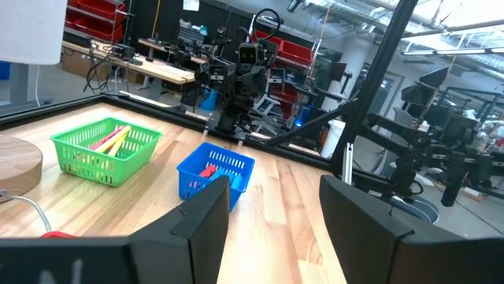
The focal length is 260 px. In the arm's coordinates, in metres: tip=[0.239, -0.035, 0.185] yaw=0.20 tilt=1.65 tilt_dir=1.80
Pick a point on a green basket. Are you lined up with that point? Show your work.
Green basket: at (105, 169)
Going straight down, the gripper lands: below the image
Error right in the image ≈ -0.188 m
Error up in the image ≈ 0.254 m
Image right, in the arm's axes = (cos(yaw), sin(yaw)) = (cos(0.20), sin(0.20)) = (0.980, 0.199)
Image up, in the arm's axes = (-sin(yaw), cos(yaw)) = (-0.199, 0.980)
Move = error right × image right + error up × image up = -0.188 × (0.980, 0.199) + 0.254 × (-0.199, 0.980) = (-0.235, 0.212) m
New position = tip + move = (0.239, -0.035) + (-0.235, 0.212) = (0.004, 0.177) m
Distance to move = √((-0.235)² + 0.212²) = 0.316 m
Lined up (within 0.02 m)? 0.316 ≥ 0.02, so no
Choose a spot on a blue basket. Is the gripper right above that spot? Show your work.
Blue basket: at (209, 155)
Going straight down, the gripper lands: below the image
Error right in the image ≈ -0.060 m
Error up in the image ≈ 0.414 m
Image right, in the arm's axes = (cos(yaw), sin(yaw)) = (cos(0.20), sin(0.20)) = (0.980, 0.199)
Image up, in the arm's axes = (-sin(yaw), cos(yaw)) = (-0.199, 0.980)
Move = error right × image right + error up × image up = -0.060 × (0.980, 0.199) + 0.414 × (-0.199, 0.980) = (-0.141, 0.394) m
New position = tip + move = (0.239, -0.035) + (-0.141, 0.394) = (0.098, 0.359) m
Distance to move = √((-0.141)² + 0.394²) = 0.418 m
Lined up (within 0.02 m)? 0.418 ≥ 0.02, so no
